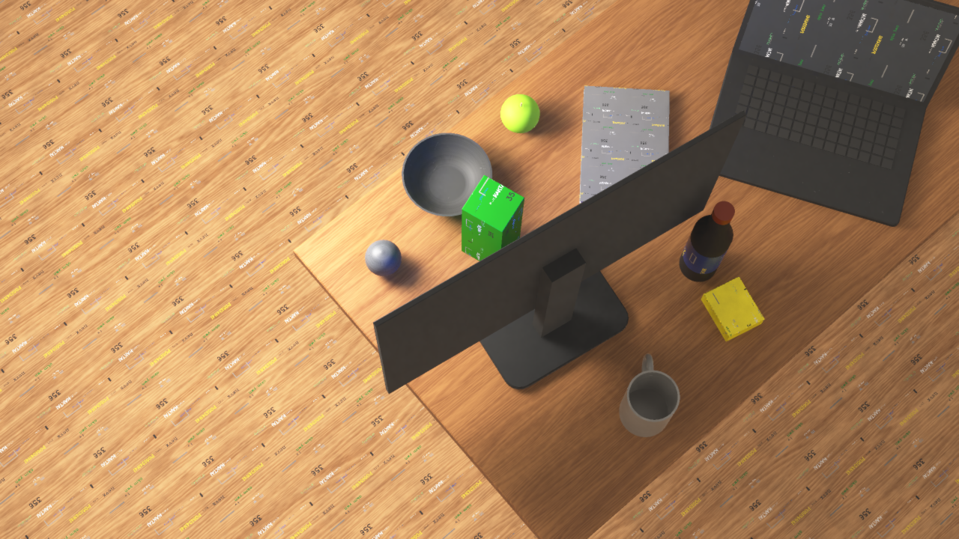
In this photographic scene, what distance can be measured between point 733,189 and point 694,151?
1.424 feet

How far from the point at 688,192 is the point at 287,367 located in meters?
1.255

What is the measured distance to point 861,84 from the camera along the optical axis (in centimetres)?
230.9

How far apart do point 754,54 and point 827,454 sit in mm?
1018

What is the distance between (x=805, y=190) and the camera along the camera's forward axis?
2.257 metres

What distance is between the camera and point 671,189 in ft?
6.417

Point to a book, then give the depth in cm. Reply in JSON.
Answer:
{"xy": [620, 134], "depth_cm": 228.1}

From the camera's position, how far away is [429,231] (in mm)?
2238

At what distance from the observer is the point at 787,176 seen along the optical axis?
7.429 ft

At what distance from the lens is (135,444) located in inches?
116.19

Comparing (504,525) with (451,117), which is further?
(451,117)

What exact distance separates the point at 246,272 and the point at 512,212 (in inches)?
45.90

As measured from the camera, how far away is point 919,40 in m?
2.214

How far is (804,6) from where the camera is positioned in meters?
2.227

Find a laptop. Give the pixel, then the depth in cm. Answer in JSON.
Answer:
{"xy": [835, 98], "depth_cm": 230.9}

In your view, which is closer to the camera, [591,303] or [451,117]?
[591,303]

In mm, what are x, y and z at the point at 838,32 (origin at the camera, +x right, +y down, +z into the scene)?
(569, -376, 2246)

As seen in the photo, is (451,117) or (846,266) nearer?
(846,266)

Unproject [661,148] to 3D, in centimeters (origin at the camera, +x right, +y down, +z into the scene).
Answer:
(29.3, -19.4, 227.4)
